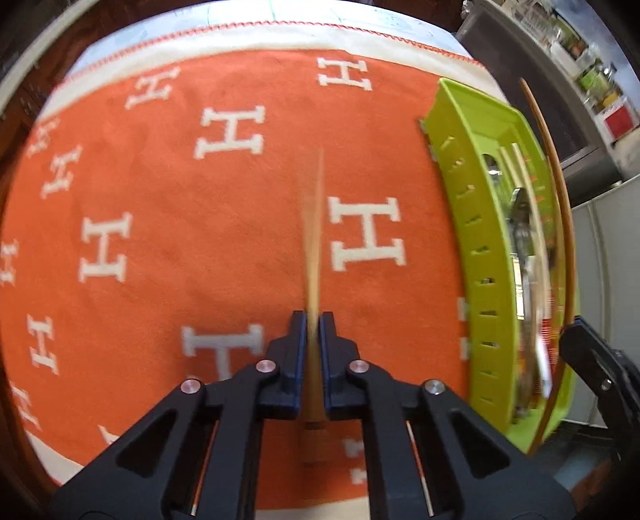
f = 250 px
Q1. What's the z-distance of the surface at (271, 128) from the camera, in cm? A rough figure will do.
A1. 15 cm.

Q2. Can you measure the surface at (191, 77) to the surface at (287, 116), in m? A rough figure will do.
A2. The distance is about 0.10 m.

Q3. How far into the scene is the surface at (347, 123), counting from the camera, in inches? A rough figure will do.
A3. Around 6 in.

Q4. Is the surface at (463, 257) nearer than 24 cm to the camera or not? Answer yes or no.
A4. yes

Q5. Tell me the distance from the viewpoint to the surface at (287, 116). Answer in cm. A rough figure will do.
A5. Its depth is about 16 cm.

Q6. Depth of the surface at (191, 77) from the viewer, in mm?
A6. Depth: 156 mm.

